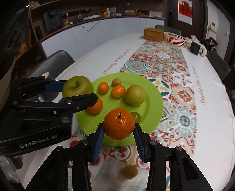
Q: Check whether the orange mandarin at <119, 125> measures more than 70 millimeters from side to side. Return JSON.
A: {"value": false}
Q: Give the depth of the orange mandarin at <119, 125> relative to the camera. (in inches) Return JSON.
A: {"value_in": 3.8}
